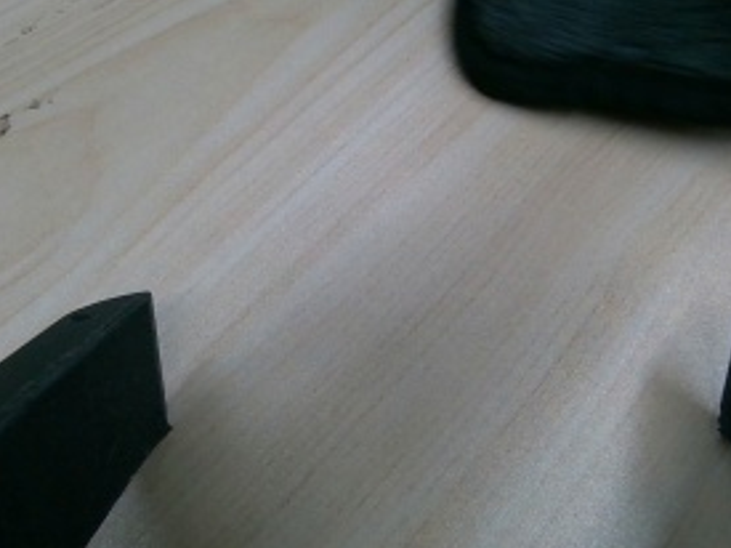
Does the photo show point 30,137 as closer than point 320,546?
No

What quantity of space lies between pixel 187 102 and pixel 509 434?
0.10 meters

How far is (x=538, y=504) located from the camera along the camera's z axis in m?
0.09

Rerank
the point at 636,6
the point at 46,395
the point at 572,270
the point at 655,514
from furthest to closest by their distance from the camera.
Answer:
the point at 636,6 > the point at 572,270 > the point at 655,514 > the point at 46,395

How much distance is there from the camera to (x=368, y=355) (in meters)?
0.10

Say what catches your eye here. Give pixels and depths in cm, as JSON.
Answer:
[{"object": "dark fleece cloth", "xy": [705, 27], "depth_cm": 12.6}]

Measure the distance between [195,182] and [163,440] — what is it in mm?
53

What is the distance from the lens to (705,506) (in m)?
0.09

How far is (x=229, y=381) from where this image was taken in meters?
0.10

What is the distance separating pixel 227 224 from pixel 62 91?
2.18 inches

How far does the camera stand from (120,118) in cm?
13.0

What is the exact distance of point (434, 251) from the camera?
11.2cm

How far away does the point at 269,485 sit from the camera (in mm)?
94

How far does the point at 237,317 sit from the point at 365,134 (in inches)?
1.92

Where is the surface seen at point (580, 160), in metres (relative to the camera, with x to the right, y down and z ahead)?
(0.046, -0.024, 0.121)

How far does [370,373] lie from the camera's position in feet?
0.34

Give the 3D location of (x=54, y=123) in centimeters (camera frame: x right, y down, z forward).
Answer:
(-6.9, -3.3, 13.0)

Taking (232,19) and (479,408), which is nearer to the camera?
(479,408)
